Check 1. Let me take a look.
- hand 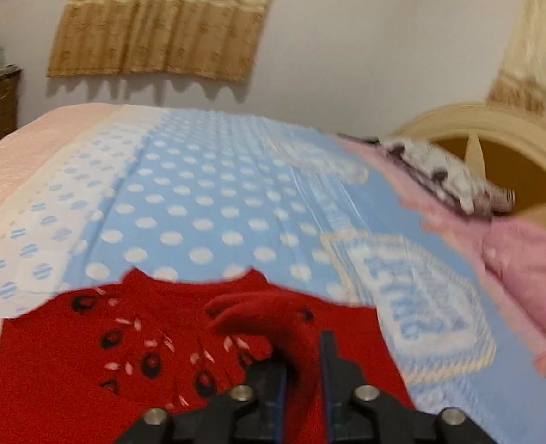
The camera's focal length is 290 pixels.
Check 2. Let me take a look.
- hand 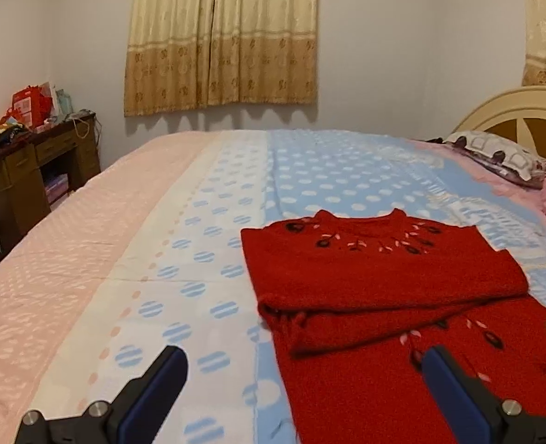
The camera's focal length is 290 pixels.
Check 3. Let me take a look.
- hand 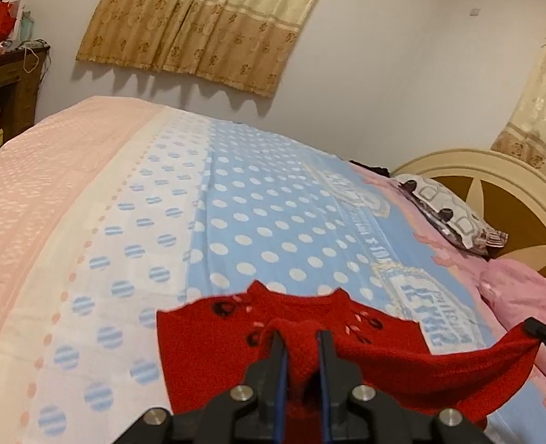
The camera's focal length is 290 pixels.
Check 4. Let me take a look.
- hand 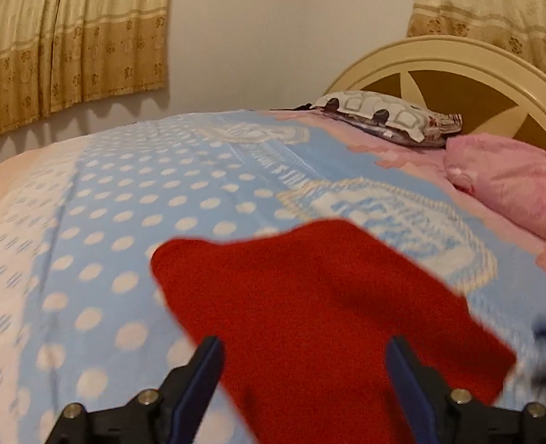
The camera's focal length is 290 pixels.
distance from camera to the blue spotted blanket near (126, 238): 34.0 cm
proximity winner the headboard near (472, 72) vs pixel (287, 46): the headboard near (472, 72)
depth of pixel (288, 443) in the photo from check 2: 15.4 cm
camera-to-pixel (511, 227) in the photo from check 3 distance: 101.0 cm
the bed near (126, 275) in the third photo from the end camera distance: 34.8 cm
